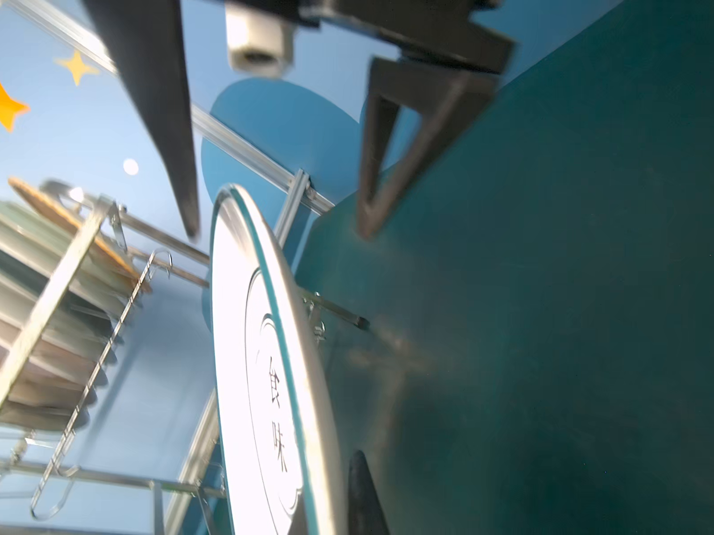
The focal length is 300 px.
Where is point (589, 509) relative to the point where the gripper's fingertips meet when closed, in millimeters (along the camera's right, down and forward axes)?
(142, 71, 85)

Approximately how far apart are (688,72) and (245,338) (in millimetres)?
356

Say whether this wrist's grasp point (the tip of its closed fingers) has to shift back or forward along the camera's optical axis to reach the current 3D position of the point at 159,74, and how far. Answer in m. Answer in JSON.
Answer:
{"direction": "back", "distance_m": 0.019}

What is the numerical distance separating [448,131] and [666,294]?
18.4 cm

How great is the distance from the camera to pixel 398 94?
132mm

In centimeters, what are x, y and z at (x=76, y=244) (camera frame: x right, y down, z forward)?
(-24.9, -2.0, 24.8)

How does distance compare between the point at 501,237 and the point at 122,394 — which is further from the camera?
the point at 122,394

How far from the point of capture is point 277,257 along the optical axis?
0.079 metres

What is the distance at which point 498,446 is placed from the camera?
0.732 ft

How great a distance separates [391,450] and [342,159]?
0.559 meters

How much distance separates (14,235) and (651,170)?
0.506 m

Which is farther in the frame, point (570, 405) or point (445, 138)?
point (570, 405)

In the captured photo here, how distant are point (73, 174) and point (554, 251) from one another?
29.56 inches

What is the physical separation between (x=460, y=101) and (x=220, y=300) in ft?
0.554

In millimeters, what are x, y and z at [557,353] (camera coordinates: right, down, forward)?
(141, 59, 224)

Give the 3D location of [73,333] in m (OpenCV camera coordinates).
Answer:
(-0.270, 0.058, 0.258)

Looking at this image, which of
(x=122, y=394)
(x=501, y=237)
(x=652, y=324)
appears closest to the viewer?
(x=652, y=324)

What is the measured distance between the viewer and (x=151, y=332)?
0.541 m

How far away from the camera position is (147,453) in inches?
19.84

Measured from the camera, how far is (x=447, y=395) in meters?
0.272

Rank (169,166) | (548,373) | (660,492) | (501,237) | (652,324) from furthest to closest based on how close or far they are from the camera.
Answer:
1. (501,237)
2. (548,373)
3. (652,324)
4. (660,492)
5. (169,166)

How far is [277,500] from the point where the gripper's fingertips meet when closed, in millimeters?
81

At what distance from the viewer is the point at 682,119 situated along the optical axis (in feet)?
0.786

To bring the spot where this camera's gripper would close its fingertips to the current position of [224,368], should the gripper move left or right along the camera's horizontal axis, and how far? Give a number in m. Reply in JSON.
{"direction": "left", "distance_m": 0.087}

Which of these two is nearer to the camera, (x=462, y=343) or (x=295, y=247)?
(x=462, y=343)

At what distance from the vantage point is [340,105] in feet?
1.912

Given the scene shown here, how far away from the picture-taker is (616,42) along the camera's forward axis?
1.017ft
